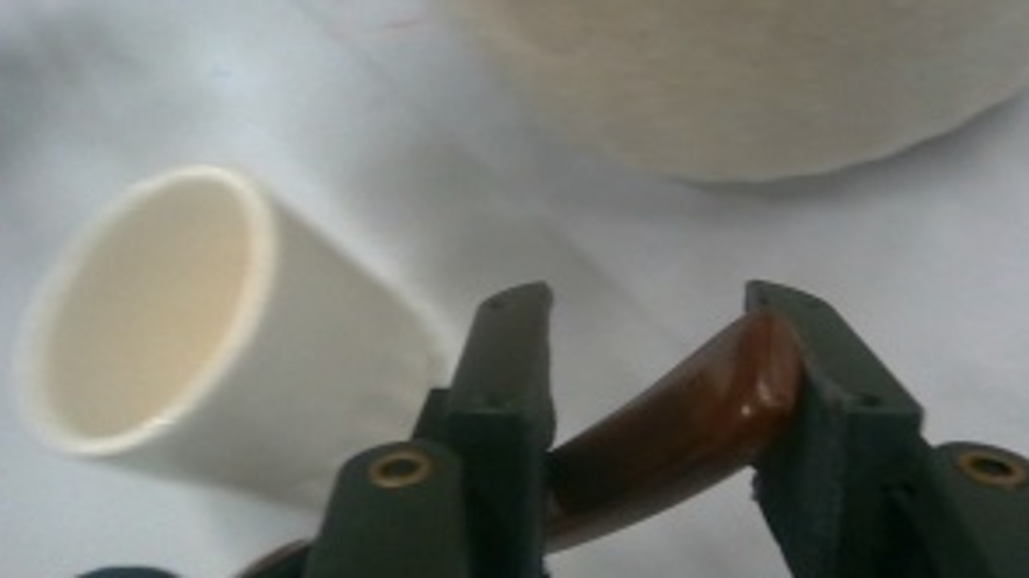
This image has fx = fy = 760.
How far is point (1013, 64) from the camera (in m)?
0.14
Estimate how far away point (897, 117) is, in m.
0.14
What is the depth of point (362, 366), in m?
0.17
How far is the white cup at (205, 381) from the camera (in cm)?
14.4
